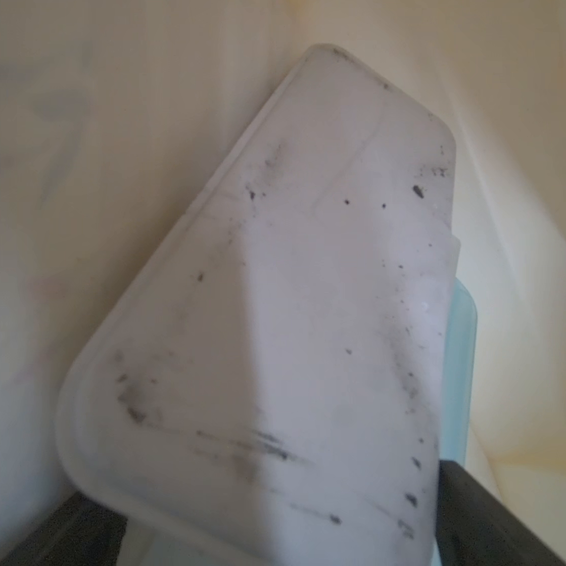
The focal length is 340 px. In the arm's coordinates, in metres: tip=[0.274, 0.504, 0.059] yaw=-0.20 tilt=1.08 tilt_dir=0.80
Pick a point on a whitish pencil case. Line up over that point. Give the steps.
Whitish pencil case: pixel (280, 327)
Where the gripper would land: (281, 471)
Offset right in the image ≈ -0.019 m
Offset up in the image ≈ 0.032 m
Image right, in the arm's axes = (cos(yaw), sin(yaw)) = (cos(-0.20), sin(-0.20)) = (0.980, -0.199)
Image up, in the arm's axes = (-sin(yaw), cos(yaw)) = (0.199, 0.980)
Move = offset right × image right + offset up × image up = -0.019 × (0.980, -0.199) + 0.032 × (0.199, 0.980) = (-0.012, 0.035) m
Goal = tip + move = (0.274, 0.504) + (-0.012, 0.035) = (0.262, 0.539) m
Length of the move = √((-0.012)² + 0.035²) = 0.037 m
Already lined up (within 0.02 m)? 0.037 ≥ 0.02, so no
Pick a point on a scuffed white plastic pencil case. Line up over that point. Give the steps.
Scuffed white plastic pencil case: pixel (305, 301)
Where the gripper would land: (281, 471)
Offset right in the image ≈ -0.012 m (measured parallel to the ground, though from here the point appears right of the landing spot)
Offset up in the image ≈ 0.039 m
Image right, in the arm's axes = (cos(yaw), sin(yaw)) = (cos(-0.20), sin(-0.20)) = (0.980, -0.199)
Image up, in the arm's axes = (-sin(yaw), cos(yaw)) = (0.199, 0.980)
Move = offset right × image right + offset up × image up = -0.012 × (0.980, -0.199) + 0.039 × (0.199, 0.980) = (-0.004, 0.041) m
Goal = tip + move = (0.274, 0.504) + (-0.004, 0.041) = (0.270, 0.545) m
Length of the move = √((-0.004)² + 0.041²) = 0.041 m
Already lined up (within 0.02 m)? 0.041 ≥ 0.02, so no
